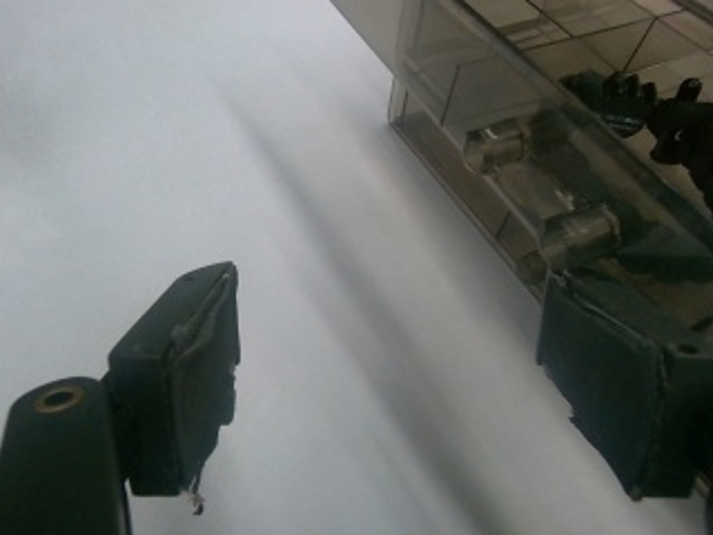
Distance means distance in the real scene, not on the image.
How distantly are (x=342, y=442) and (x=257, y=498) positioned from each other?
30 mm

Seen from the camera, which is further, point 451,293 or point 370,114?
point 370,114

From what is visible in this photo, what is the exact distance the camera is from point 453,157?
20.4 cm

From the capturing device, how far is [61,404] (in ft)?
0.210

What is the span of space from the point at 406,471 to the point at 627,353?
0.094 metres

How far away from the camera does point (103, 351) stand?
0.162 meters

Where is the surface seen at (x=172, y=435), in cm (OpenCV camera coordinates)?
(-2.6, 2.4, 6.9)

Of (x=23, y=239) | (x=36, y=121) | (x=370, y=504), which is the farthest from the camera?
(x=36, y=121)

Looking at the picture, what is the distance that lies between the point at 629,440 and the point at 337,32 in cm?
26.2

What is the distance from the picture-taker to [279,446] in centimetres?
15.0

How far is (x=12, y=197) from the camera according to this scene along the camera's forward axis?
0.642 feet

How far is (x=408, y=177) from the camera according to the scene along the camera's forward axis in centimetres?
21.6

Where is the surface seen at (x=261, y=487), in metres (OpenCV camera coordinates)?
(-0.028, 0.065, 0.143)

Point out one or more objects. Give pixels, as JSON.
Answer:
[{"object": "clear latch", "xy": [547, 210]}, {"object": "box", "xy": [500, 67]}]

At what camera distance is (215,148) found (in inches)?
8.62

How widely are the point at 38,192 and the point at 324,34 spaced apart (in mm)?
169

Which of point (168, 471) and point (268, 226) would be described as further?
point (268, 226)

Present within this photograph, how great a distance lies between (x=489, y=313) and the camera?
18.1 centimetres
